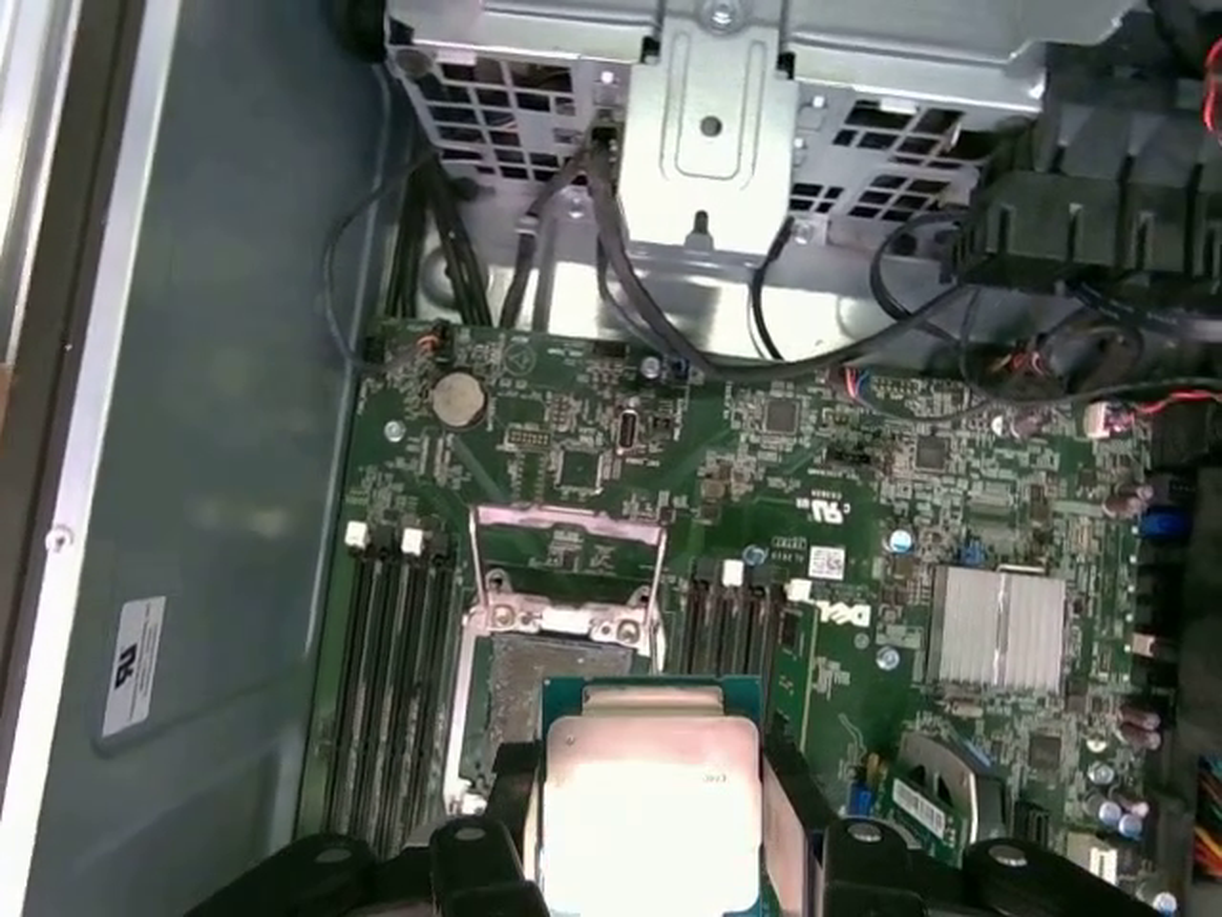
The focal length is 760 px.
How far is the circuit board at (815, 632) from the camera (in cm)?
28.5
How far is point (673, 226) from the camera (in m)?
0.212
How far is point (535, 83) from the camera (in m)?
0.235
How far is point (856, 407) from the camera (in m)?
0.290
